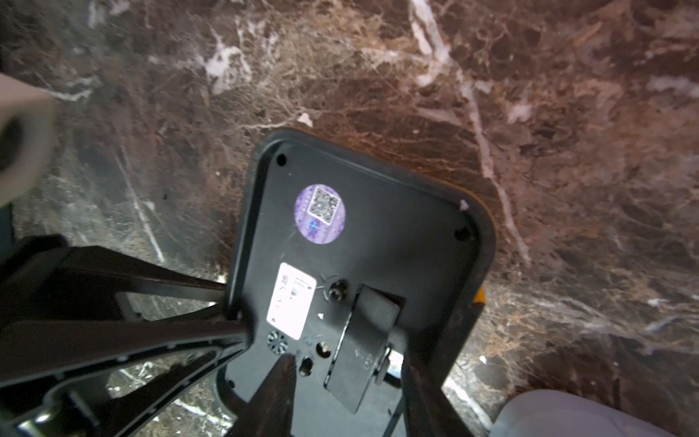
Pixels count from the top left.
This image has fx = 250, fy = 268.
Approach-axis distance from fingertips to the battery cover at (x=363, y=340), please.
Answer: ~0.011 metres
